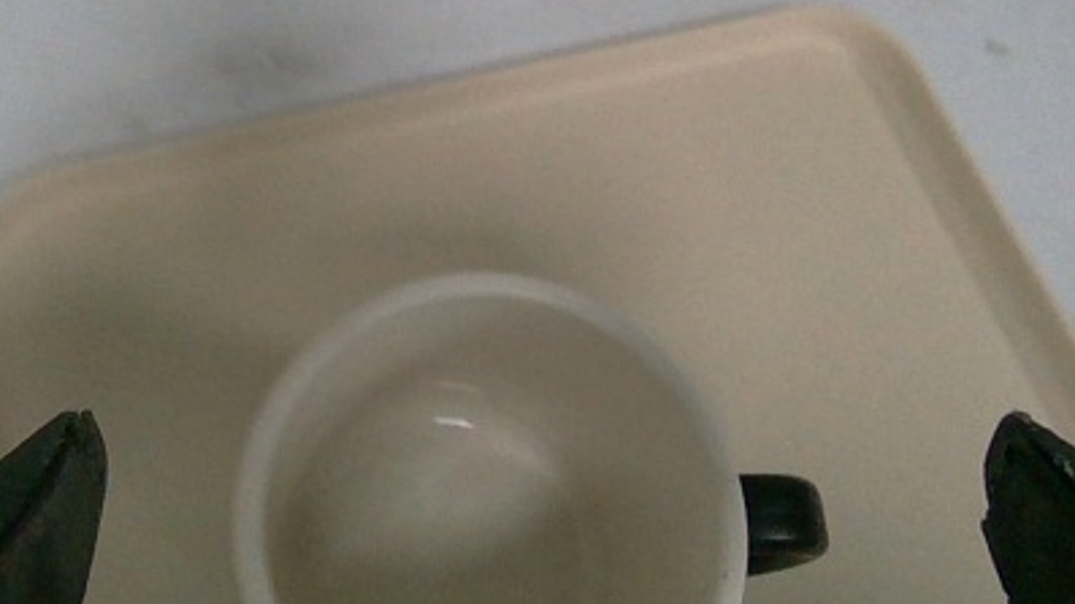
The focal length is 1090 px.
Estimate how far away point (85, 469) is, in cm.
9.7
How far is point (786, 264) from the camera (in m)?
0.322
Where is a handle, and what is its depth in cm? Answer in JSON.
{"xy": [783, 505], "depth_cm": 21.9}
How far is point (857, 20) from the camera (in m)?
0.364
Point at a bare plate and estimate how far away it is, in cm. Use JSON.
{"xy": [759, 185], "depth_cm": 33.3}
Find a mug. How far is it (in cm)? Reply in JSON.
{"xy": [499, 529], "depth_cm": 27.3}
